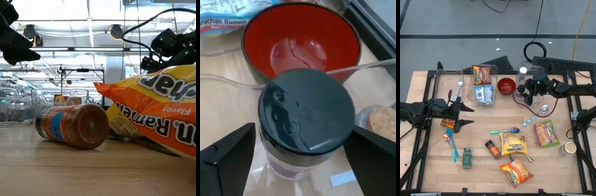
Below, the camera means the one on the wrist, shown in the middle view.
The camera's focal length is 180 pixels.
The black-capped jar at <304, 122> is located 3.4 cm from the end effector's fingertips.
